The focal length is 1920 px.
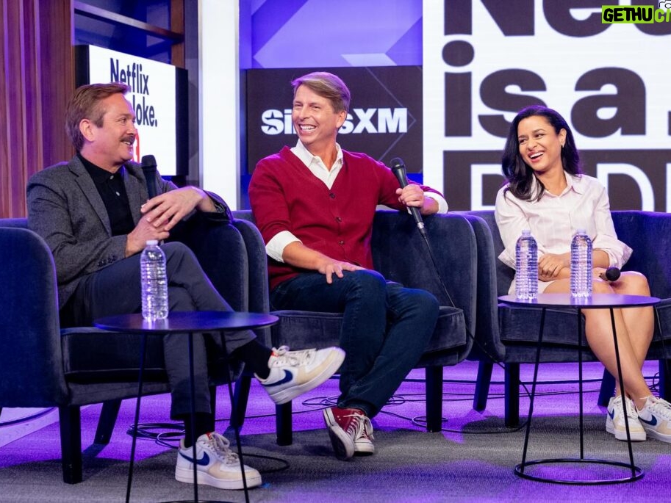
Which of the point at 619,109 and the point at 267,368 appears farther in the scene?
the point at 619,109

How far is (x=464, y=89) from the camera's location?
1069cm

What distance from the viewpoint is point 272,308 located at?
6.54 meters

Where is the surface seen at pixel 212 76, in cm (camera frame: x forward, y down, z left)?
(1102, -101, 70)

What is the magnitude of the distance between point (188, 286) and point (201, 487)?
1.82 ft

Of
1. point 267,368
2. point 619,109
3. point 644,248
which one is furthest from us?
point 619,109

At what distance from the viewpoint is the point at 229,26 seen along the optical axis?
1095 cm

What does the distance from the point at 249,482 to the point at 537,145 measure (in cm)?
241

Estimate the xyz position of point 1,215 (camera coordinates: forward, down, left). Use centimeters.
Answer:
(810, -15, 141)

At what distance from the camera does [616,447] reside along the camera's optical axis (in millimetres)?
6042

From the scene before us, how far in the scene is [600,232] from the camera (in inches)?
280

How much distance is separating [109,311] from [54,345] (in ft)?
1.16

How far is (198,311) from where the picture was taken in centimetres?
491

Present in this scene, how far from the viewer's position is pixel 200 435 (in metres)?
5.24

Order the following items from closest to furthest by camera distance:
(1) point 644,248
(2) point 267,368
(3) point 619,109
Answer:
(2) point 267,368
(1) point 644,248
(3) point 619,109

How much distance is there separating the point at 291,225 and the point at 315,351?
155 cm

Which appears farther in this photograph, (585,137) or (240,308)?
(585,137)

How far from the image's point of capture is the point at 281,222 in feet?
21.5

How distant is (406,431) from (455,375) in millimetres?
2587

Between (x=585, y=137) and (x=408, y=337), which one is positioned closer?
(x=408, y=337)

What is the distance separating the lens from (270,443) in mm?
6367

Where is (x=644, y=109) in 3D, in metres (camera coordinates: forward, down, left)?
(10.49, -0.77, -1.68)

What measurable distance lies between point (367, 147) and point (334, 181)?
13.5 ft
